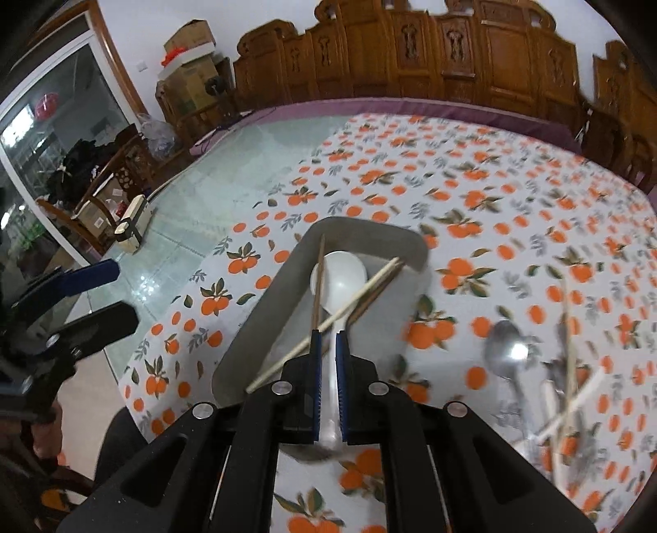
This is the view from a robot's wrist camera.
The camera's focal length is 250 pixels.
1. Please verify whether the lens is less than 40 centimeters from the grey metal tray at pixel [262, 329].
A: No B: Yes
B: Yes
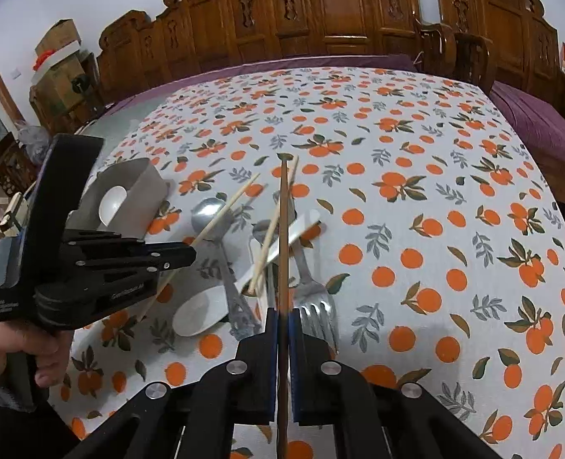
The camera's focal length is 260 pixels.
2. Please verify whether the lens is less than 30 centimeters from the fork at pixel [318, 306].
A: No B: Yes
B: Yes
